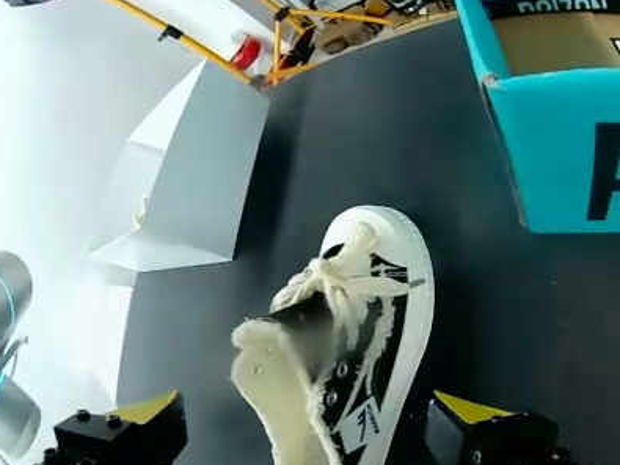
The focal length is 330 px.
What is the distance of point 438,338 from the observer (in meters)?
0.231

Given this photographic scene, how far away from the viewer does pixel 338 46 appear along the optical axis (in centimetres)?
183.9

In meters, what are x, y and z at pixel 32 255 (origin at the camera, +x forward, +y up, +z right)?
(1.107, -0.043, -1.260)

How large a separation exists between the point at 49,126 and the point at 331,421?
5.697 feet

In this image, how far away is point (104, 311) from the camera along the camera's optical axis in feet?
4.351

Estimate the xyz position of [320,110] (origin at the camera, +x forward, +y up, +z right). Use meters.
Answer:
(0.438, 0.170, 0.015)

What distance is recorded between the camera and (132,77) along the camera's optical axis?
4.832ft

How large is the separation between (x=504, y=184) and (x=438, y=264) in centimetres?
8.9

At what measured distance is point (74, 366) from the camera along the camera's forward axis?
1192 mm

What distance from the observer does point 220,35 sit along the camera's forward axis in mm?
1953

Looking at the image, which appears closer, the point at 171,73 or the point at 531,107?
the point at 531,107

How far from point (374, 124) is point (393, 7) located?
158.9 centimetres

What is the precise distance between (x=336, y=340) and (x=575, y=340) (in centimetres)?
16.7

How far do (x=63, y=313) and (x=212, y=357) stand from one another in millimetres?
1303

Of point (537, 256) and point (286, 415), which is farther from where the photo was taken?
point (286, 415)

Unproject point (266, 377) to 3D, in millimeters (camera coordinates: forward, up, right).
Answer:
(223, -105, -33)

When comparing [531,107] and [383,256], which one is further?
[383,256]

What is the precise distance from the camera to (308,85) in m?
0.485

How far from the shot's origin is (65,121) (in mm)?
1225

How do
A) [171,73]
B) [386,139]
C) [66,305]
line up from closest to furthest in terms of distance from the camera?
[386,139] → [66,305] → [171,73]

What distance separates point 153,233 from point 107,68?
5.283 feet

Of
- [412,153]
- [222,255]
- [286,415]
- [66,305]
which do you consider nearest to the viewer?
[286,415]

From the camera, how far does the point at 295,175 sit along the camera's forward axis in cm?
42.2
